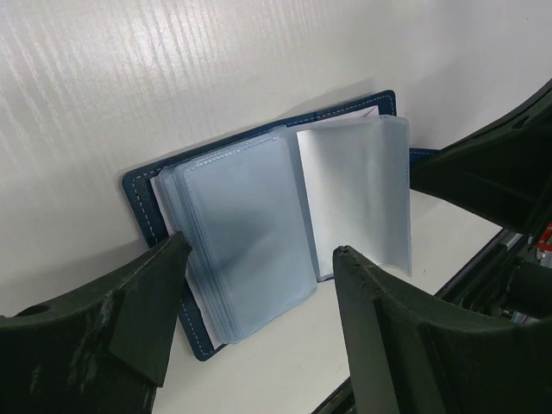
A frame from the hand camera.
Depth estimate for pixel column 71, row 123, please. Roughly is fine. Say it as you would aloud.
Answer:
five inches
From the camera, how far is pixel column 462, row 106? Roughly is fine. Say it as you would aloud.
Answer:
eleven inches
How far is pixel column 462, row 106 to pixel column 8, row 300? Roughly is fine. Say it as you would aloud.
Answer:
thirteen inches
